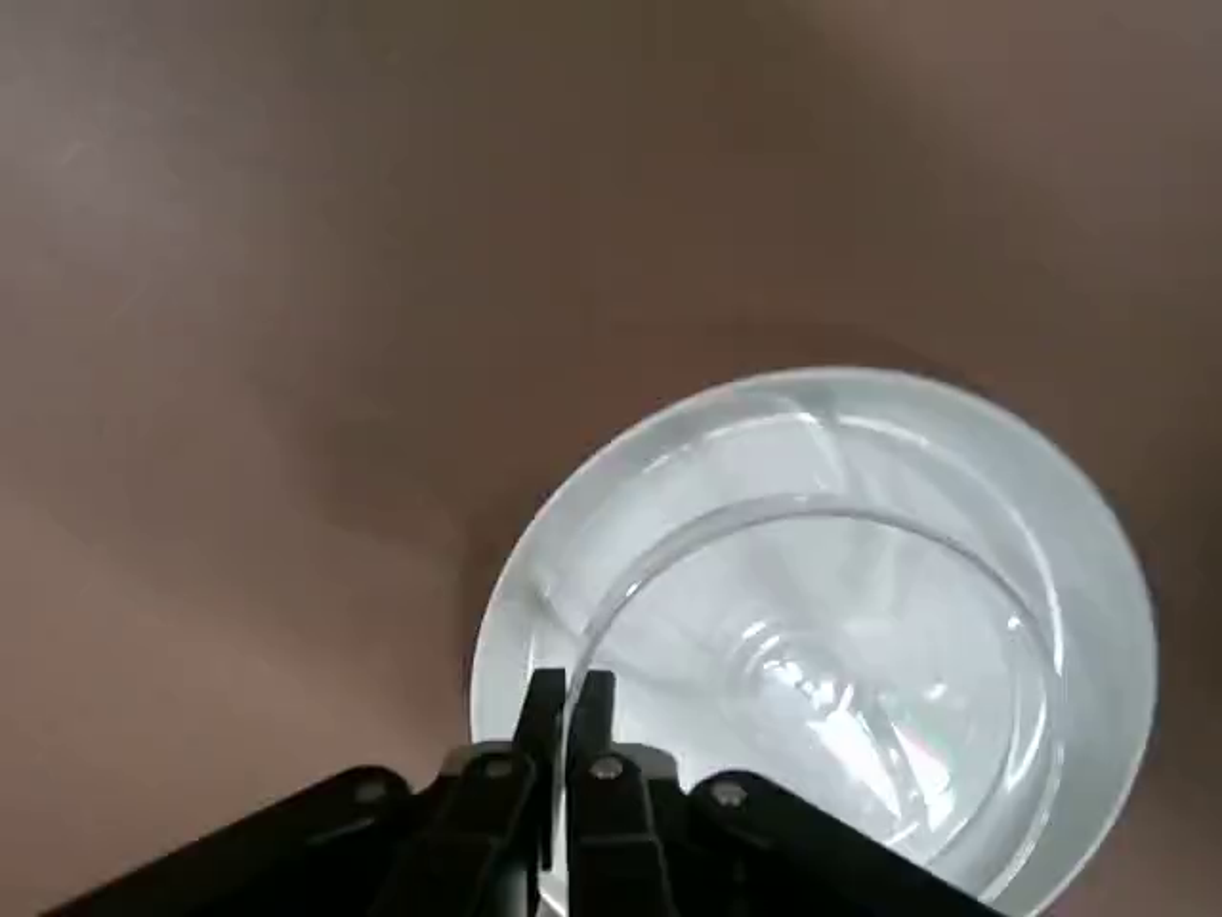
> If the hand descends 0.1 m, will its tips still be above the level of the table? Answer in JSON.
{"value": false}
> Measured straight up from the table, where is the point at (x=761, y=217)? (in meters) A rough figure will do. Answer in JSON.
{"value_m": 0.00}
